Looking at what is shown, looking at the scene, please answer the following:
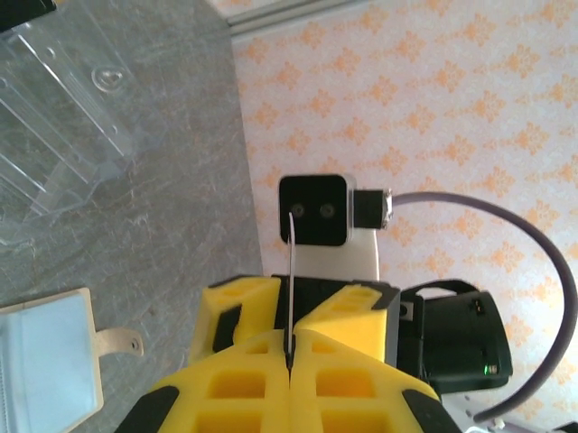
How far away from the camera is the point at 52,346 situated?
0.260m

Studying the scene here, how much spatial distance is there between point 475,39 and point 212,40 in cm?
47.6

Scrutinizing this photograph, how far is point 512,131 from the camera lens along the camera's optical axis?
0.632 meters

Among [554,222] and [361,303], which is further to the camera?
[554,222]

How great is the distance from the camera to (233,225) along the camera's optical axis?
0.615 m

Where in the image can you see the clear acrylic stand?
(62, 109)

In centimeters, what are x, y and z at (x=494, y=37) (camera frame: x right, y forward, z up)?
(37.7, 63.2, 32.4)

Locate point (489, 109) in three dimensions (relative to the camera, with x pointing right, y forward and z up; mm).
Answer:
(372, 641, 196)

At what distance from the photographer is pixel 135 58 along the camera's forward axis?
0.409m

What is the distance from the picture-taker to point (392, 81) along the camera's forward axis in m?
0.688

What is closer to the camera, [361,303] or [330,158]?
[361,303]

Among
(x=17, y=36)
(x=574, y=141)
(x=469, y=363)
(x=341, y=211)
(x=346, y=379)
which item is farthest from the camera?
(x=574, y=141)

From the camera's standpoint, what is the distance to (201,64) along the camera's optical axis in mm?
574

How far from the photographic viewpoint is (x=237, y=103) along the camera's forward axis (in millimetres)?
700

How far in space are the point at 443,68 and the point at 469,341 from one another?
0.593 metres

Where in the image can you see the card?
[292, 271]

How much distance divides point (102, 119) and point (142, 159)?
2.48 inches

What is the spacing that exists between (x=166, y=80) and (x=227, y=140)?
7.08 inches

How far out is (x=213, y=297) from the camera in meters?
0.148
